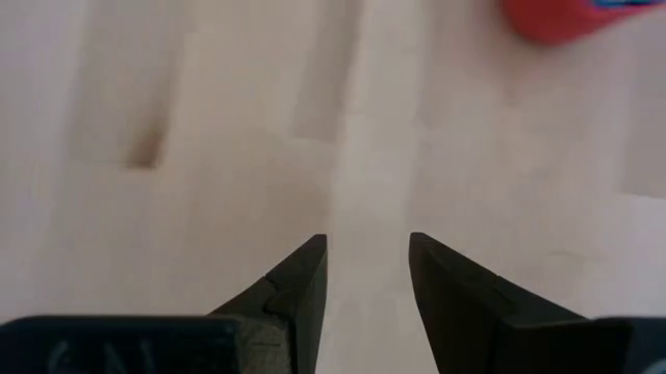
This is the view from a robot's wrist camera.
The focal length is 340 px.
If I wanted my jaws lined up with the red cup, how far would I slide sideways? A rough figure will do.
Right 11 cm
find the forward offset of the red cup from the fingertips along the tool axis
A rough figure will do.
About 10 cm
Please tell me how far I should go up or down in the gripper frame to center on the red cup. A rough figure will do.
Up 8 cm
